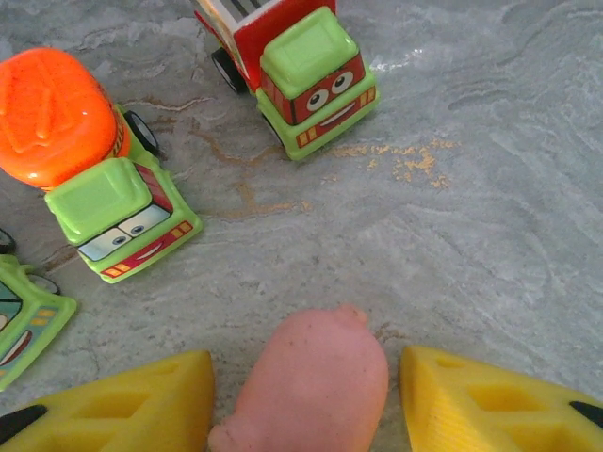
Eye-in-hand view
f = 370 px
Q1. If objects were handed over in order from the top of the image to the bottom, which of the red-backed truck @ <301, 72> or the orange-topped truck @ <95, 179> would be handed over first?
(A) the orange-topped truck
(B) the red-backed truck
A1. (B)

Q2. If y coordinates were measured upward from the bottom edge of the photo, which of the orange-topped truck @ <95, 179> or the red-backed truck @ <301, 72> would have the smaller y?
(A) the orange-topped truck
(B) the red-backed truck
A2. (A)

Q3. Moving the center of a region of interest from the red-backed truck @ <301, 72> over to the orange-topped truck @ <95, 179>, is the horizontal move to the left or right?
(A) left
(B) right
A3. (A)

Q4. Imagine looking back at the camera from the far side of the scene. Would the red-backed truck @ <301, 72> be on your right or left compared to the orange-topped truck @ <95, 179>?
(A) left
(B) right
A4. (A)

